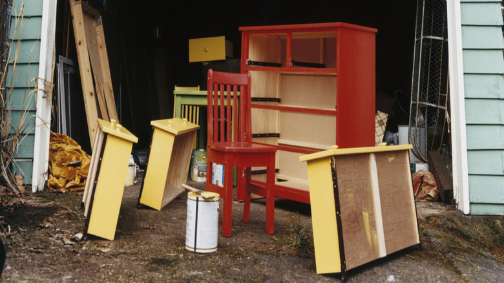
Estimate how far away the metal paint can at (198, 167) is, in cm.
546.9
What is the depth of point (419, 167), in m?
5.164
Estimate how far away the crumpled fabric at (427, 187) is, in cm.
484.4
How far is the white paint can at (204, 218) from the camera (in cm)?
298.0
